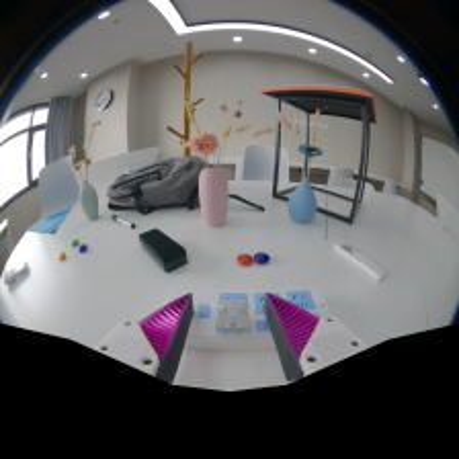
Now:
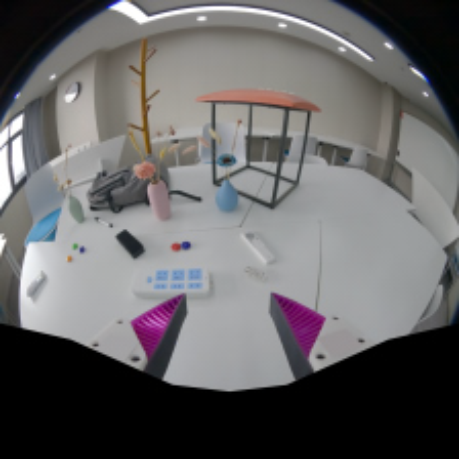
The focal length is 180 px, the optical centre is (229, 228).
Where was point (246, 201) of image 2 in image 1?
[320, 215]
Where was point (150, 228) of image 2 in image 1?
[196, 234]
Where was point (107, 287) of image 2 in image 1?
[109, 312]
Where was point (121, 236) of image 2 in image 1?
[150, 236]
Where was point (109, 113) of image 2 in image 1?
[141, 131]
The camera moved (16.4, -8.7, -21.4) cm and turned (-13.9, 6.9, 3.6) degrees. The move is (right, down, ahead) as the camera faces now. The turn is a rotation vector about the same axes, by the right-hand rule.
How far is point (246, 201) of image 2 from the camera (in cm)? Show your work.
In image 1: (320, 215)
Lens distortion: too large to triangulate
Depth by eye ≈ 79.6 cm
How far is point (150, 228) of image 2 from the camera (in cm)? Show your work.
In image 1: (196, 234)
Lens distortion: too large to triangulate
Depth by eye ≈ 64.6 cm
